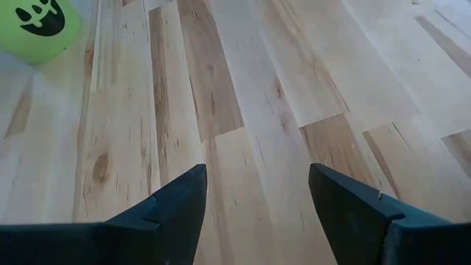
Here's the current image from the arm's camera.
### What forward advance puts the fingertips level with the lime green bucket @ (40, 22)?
9.5 in

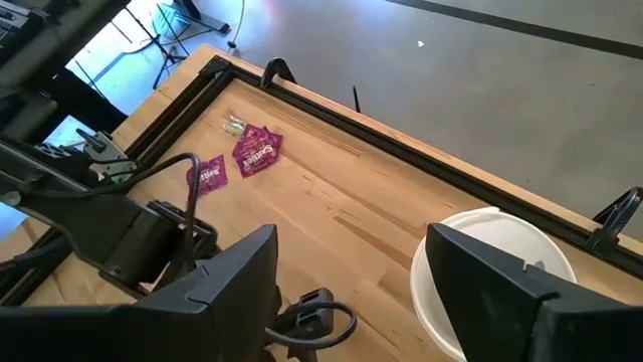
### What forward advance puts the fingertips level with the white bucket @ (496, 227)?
8.0 in

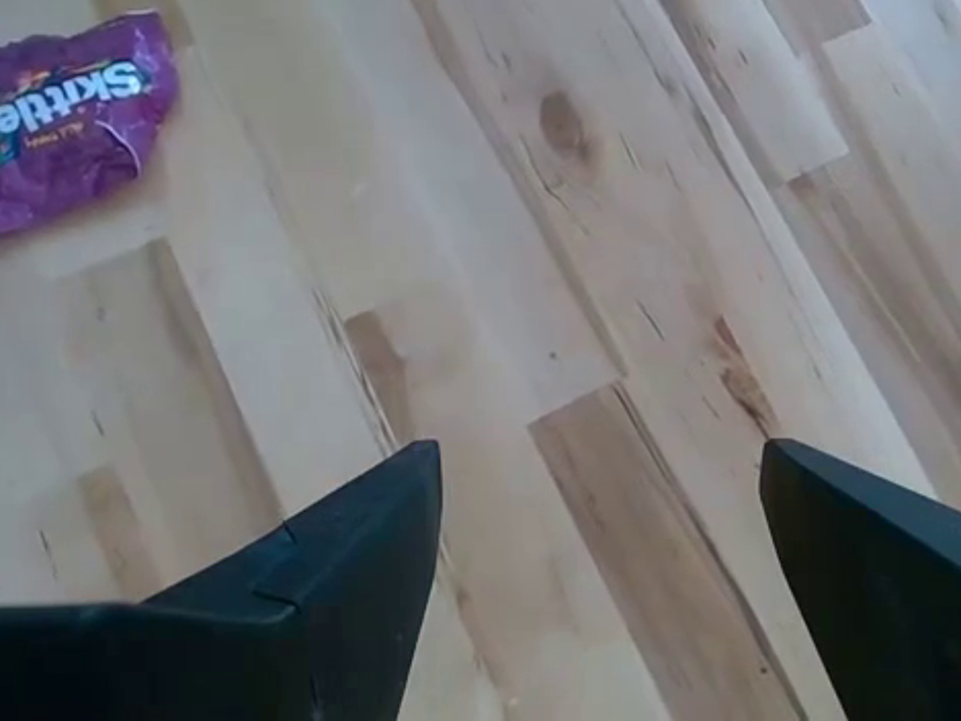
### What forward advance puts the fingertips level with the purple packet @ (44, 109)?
6.1 in

